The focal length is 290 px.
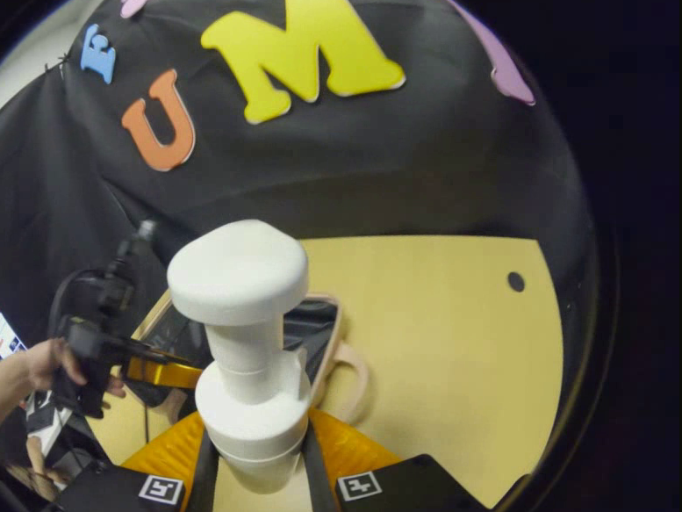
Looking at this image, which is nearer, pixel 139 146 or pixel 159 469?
pixel 159 469

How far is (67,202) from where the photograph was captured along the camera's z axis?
500 mm

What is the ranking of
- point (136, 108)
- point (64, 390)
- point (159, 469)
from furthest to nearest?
point (136, 108) → point (64, 390) → point (159, 469)

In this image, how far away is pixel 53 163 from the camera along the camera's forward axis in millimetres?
431

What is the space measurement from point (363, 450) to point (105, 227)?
81.8 centimetres

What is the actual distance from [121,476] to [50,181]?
2.818 feet

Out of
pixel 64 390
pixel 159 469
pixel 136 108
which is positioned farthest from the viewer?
pixel 136 108

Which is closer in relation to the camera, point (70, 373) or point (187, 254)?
point (187, 254)

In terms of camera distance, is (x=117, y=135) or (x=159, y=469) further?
(x=117, y=135)

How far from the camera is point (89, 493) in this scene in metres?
0.026

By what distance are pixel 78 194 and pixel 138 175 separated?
0.193 metres

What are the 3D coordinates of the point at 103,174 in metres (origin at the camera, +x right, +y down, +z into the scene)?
(-0.551, -0.269, 0.511)

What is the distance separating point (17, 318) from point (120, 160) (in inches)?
36.48

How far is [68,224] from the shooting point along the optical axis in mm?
529

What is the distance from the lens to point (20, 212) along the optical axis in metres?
0.437

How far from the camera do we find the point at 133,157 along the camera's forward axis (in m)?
0.524

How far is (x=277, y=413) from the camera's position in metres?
0.079

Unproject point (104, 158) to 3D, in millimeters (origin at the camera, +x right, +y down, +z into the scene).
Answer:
(-532, -310, 493)

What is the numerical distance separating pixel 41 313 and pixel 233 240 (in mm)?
1196

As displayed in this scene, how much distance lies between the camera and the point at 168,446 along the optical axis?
0.072 m

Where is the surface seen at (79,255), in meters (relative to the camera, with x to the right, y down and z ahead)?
(-0.739, -0.043, 0.584)

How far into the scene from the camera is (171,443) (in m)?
0.075

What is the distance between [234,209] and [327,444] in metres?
0.671
